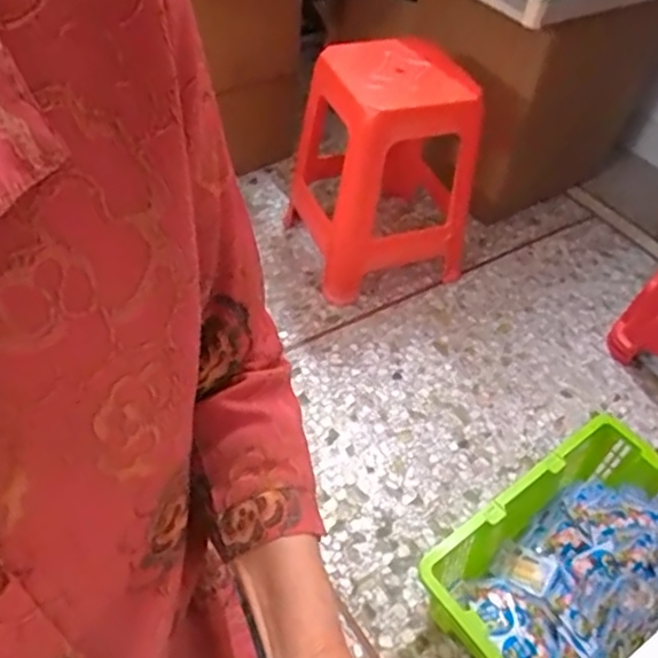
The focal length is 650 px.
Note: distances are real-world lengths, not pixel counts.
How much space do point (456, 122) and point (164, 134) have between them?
1.04 metres

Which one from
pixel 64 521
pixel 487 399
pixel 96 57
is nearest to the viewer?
pixel 96 57

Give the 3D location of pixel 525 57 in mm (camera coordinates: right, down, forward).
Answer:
(425, -587, 1403)

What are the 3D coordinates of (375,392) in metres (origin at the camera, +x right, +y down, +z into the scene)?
(0.094, 0.129, 1.313)

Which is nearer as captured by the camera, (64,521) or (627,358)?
(64,521)

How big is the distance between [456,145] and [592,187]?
0.70 meters

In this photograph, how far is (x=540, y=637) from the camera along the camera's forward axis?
958mm

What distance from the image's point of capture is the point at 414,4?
1.60 m

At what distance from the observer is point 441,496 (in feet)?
3.83

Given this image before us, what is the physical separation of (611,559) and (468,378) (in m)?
0.46

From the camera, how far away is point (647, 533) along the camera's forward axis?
1030 mm

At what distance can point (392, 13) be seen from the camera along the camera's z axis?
1.66 metres

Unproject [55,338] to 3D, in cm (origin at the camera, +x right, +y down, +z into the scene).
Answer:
(-10.1, 0.4, 24.1)

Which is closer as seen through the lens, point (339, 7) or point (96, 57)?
point (96, 57)

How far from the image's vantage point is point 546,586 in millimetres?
1005

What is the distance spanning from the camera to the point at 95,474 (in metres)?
0.27

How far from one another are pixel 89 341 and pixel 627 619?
984mm

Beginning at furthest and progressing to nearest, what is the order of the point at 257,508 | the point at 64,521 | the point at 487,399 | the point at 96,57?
the point at 487,399 > the point at 257,508 > the point at 64,521 > the point at 96,57

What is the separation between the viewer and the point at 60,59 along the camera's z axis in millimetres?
215

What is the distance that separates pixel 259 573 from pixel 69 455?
0.12 m

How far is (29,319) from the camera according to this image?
0.763ft

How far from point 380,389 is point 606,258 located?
2.194 feet

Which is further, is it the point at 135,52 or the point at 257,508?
the point at 257,508
